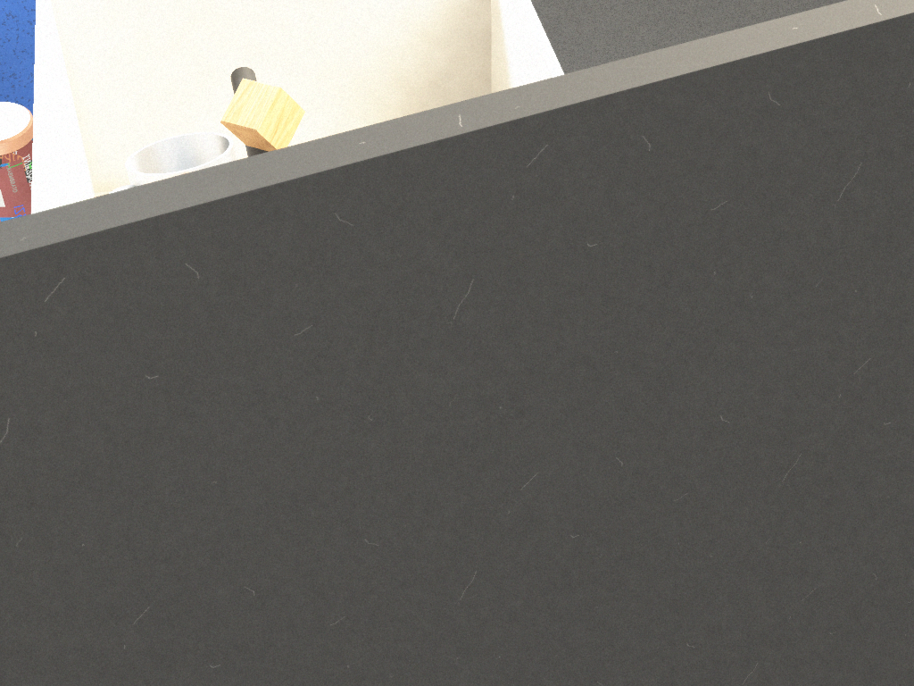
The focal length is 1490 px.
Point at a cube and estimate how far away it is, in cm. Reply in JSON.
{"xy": [262, 115], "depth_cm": 117.7}
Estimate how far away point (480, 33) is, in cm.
136.5
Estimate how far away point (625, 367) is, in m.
0.687
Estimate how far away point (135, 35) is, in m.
1.299
